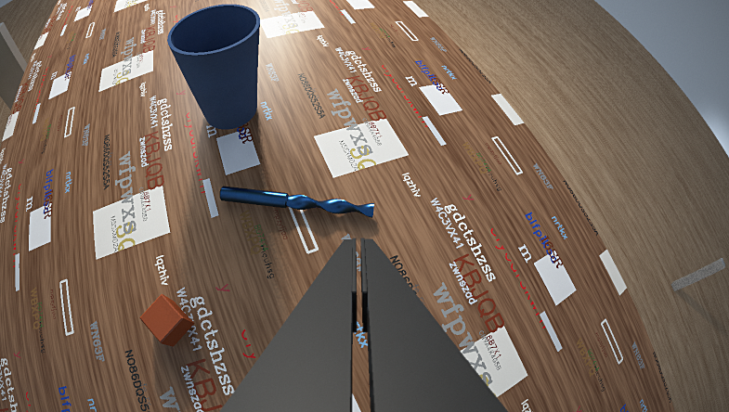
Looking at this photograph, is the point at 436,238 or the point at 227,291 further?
the point at 436,238

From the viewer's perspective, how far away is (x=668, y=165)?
1.772 m

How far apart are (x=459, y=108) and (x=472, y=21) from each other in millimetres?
2173

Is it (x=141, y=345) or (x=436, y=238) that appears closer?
(x=141, y=345)

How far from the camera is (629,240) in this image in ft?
4.544

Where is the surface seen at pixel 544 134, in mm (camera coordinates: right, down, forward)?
(962, -385, 1618)

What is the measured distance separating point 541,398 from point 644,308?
63.06 inches

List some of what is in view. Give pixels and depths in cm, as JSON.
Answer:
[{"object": "block", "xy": [166, 321], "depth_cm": 19.7}, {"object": "cup", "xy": [223, 69], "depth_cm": 23.5}]

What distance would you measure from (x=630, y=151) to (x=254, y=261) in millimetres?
2366

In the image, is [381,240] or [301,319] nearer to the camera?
[301,319]

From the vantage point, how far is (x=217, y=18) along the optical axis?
257 mm

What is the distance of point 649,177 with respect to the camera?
165.3cm

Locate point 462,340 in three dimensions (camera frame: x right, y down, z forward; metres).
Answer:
(0.077, 0.105, 0.246)

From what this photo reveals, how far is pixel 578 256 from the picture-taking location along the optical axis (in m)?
0.297

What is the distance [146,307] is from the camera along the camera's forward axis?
8.67 inches

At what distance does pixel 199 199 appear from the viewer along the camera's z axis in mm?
270

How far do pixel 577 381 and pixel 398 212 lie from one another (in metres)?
0.229

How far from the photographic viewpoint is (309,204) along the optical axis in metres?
0.274
